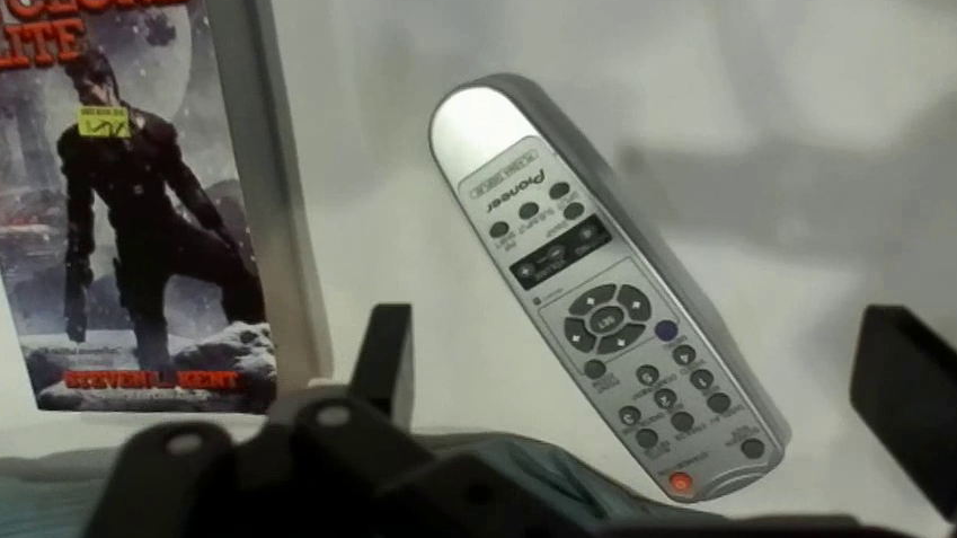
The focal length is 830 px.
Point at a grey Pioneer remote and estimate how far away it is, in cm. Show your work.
Pixel: (621, 310)
Endpoints: (454, 89), (748, 483)
Size in pixels = sqrt((748 - 454)**2 + (483 - 89)**2) = 492 px
True size ~ 16.6 cm
Depth = focal length * true size / size in pixels = 830 * 16.6 / 492 = 28.0 cm
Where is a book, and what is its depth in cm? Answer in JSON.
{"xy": [100, 11], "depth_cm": 26.2}
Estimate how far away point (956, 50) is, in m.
0.243
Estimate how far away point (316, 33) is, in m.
0.281
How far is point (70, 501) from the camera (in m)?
0.301
